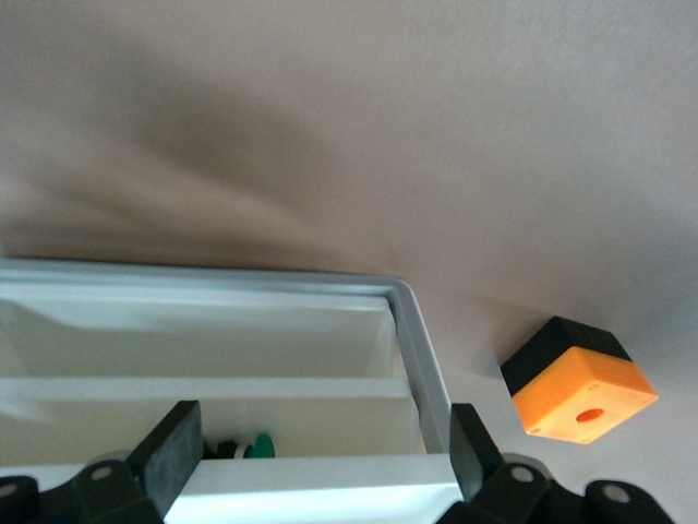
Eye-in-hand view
| the drawer near (327, 481) approach depth from fingertips | 7 mm |
| vertical aim offset for the drawer near (327, 481), gripper frame | 27 mm down |
